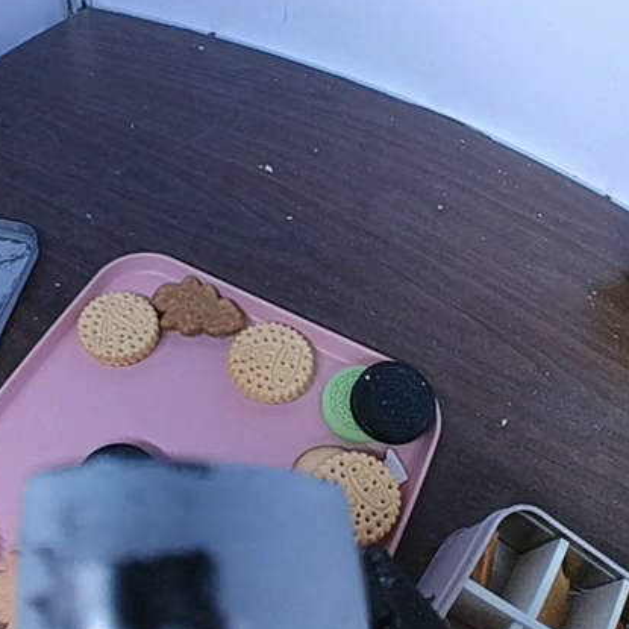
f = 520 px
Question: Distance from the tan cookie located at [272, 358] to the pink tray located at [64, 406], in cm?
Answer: about 11.8 cm

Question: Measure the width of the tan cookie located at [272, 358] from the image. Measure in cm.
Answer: about 4.6 cm

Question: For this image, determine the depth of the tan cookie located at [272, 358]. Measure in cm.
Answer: about 28.1 cm

